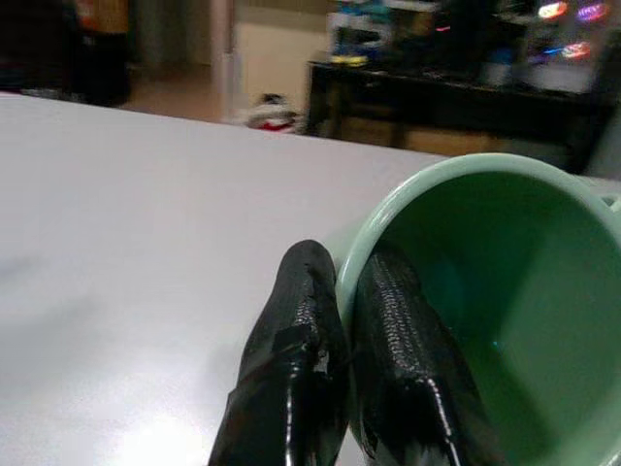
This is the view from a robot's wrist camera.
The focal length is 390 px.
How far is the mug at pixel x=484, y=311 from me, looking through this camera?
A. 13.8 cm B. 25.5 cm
A
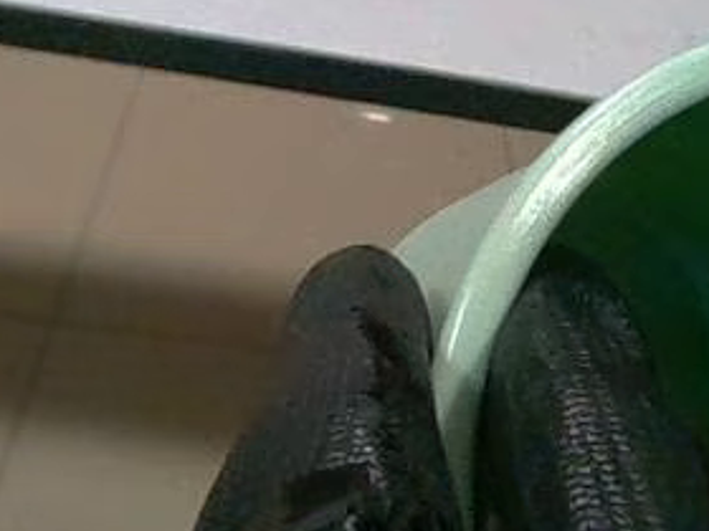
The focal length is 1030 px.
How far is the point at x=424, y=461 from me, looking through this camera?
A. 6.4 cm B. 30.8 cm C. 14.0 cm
A
